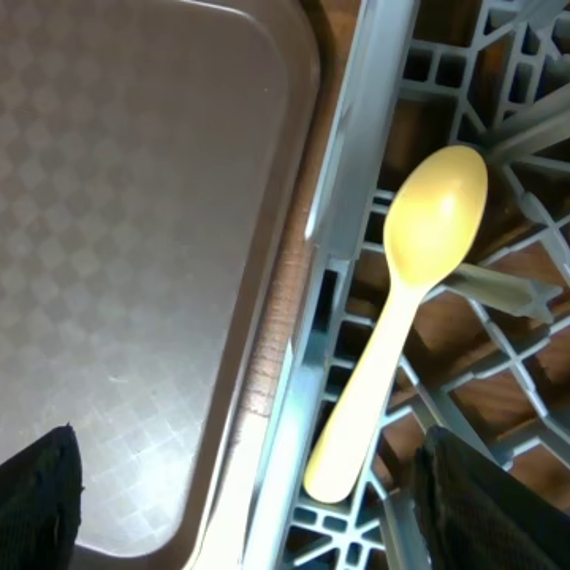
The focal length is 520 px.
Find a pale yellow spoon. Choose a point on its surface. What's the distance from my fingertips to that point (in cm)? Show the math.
Where the fingertips would meet: at (241, 471), depth ≈ 9.5 cm
Pale yellow spoon: at (434, 214), depth ≈ 18.3 cm
Ahead = object depth - fingertip depth = 18.3 - 9.5 = 8.8 cm
Right of the fingertips ≈ 6.9 cm
Down from the fingertips ≈ -5.9 cm
Total distance = √(ahead² + right² + down²) = √(8.8² + 6.9² + (-5.9)²) = 12.6 cm
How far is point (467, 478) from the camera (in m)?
0.075
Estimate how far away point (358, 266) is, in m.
0.223
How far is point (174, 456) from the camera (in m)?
0.250
